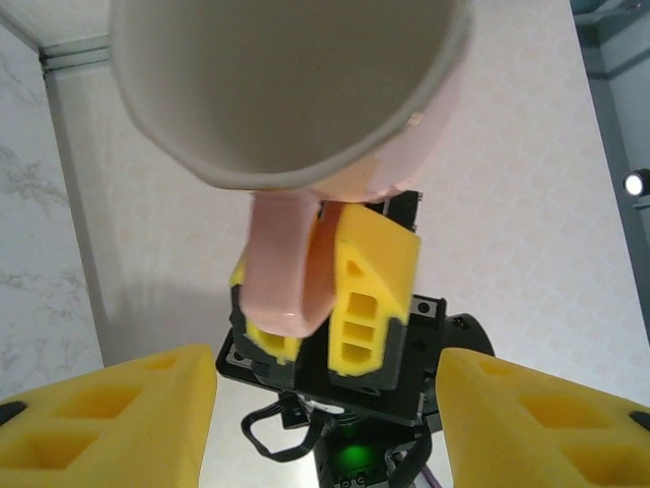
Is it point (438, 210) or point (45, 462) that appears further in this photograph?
point (438, 210)

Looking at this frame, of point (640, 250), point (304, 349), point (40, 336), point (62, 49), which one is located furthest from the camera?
point (640, 250)

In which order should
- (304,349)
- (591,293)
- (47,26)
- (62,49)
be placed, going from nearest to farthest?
1. (304,349)
2. (47,26)
3. (62,49)
4. (591,293)

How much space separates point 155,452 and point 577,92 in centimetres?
90.4

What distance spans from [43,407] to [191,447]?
0.029 metres

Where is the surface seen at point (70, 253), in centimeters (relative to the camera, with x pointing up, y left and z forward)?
(-1.6, 36.5, 56.9)

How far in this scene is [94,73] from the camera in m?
0.683

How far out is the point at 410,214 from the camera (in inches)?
8.44

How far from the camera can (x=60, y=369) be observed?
48.6 cm

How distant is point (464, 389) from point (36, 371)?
1.709 ft

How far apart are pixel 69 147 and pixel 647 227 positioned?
346.0 centimetres

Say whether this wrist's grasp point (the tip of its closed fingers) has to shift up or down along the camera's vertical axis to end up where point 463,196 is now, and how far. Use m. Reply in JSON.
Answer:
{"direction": "up", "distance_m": 0.113}

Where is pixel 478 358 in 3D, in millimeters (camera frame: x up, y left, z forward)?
(-24, -33, 83)

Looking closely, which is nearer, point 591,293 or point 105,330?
point 105,330

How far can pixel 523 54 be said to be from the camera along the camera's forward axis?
0.739 meters

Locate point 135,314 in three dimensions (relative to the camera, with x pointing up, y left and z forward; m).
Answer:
(-0.123, 0.319, 0.671)

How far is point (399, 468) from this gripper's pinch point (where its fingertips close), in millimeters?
205

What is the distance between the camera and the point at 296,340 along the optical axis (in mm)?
145

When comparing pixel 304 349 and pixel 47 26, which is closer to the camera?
pixel 304 349

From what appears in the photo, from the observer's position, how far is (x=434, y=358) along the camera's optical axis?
177mm

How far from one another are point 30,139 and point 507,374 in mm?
650

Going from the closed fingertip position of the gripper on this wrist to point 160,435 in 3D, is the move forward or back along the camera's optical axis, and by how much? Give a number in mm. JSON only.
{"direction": "back", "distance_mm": 29}

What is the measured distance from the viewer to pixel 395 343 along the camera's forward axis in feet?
0.440

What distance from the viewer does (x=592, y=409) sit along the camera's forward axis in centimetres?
6.5

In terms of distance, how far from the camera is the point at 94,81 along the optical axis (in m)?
0.683

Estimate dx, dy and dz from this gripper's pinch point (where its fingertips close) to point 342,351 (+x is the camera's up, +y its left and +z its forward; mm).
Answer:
(-9, -6, 47)

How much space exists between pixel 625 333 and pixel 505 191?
0.352 m
